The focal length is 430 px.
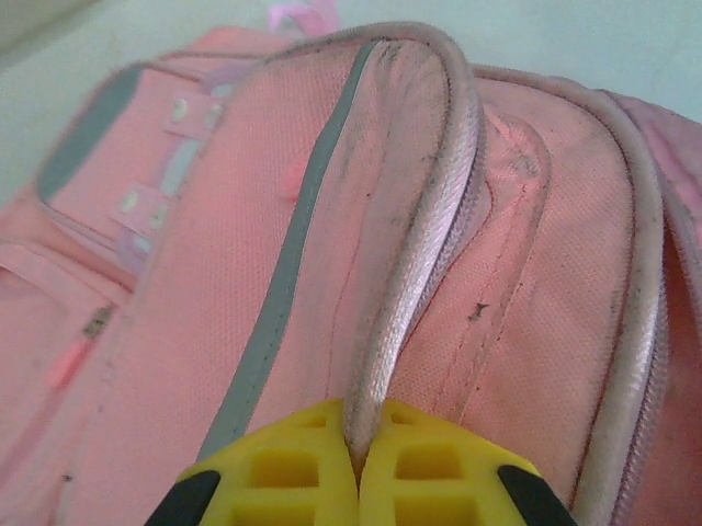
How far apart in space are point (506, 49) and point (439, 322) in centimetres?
36.9

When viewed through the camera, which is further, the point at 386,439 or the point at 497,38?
the point at 497,38

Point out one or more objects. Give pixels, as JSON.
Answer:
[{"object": "backpack", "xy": [417, 197]}]

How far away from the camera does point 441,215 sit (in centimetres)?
8.5

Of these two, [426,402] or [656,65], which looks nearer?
[426,402]

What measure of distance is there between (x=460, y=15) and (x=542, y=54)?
8.3 centimetres

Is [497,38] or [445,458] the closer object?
[445,458]

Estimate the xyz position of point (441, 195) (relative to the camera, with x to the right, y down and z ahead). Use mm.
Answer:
(18, -13, 86)

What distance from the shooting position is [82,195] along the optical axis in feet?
0.85

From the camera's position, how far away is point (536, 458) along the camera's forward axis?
0.297 ft

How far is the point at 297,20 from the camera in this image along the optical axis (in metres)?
0.39

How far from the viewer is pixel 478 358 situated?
0.10m

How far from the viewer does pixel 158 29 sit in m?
0.39

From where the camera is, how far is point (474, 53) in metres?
0.38

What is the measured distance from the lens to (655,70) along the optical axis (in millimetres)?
384

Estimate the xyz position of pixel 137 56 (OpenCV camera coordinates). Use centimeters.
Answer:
(-18.8, -17.9, 37.5)

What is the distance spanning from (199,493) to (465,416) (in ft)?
0.21

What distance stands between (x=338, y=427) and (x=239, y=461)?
0.02 meters
